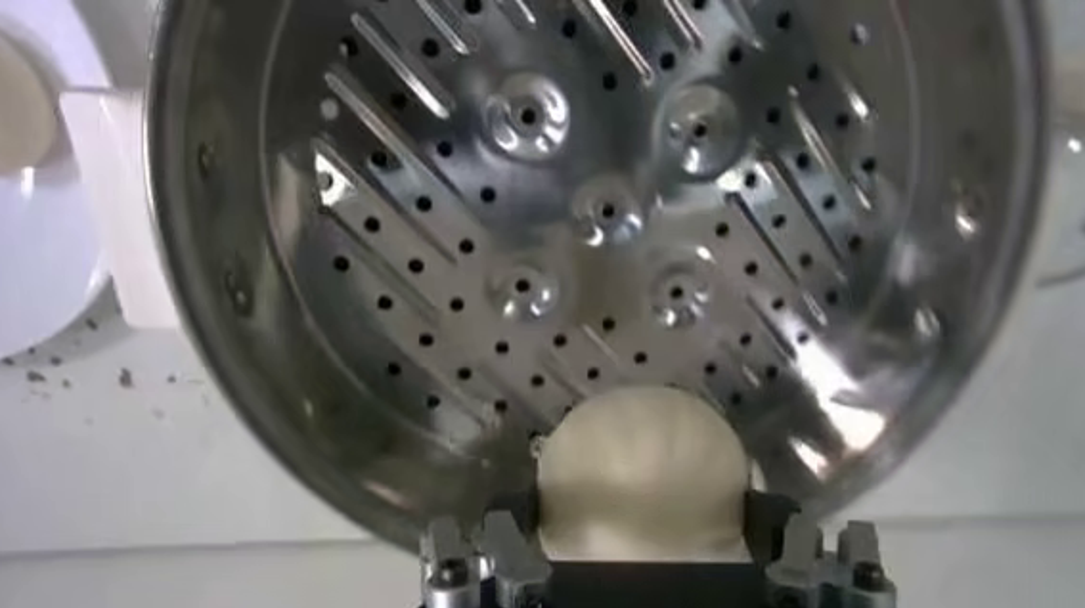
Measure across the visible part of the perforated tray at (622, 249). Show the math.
Real span ≈ 29.7 cm
Opposite edges: (173, 273), (1015, 273)
Apparent span = 1015 − 173 = 842 px
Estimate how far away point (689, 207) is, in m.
0.281
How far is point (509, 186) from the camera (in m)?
0.269
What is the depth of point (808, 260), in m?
0.301
